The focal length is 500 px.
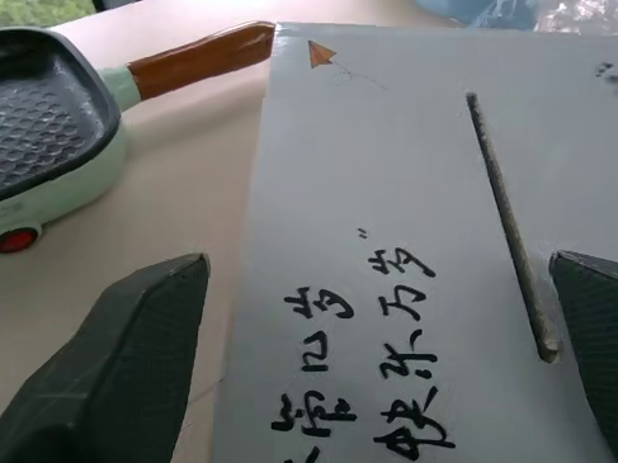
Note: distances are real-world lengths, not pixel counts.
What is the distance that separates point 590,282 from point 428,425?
39 mm

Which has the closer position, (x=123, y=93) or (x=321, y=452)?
(x=321, y=452)

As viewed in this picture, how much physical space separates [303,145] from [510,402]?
0.249 feet

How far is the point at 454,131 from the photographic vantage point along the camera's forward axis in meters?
0.130

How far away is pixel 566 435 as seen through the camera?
0.081 m

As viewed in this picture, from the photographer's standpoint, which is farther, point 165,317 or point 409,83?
point 409,83

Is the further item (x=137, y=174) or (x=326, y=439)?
(x=137, y=174)

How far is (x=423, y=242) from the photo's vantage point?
107 millimetres

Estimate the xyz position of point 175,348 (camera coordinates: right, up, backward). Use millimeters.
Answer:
(-24, -21, -90)

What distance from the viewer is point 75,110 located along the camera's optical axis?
0.293 metres

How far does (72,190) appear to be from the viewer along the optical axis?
277 mm

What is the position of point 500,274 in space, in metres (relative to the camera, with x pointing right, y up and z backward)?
(0.040, -0.009, -0.103)

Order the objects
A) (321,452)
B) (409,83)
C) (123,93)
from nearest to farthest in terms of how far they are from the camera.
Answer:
(321,452) → (409,83) → (123,93)

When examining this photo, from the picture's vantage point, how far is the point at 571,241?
10.7 cm

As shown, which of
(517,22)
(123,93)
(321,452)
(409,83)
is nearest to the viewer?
(321,452)

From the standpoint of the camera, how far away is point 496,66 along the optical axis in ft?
0.489

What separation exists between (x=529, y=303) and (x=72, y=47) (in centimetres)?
31.7

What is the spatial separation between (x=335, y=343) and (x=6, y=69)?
31.8cm

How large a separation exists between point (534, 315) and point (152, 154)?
0.939 ft

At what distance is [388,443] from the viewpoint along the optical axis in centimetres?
8.2

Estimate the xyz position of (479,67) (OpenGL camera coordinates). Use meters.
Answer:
(0.052, 0.049, -0.148)

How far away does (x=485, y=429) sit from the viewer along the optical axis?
0.083 meters
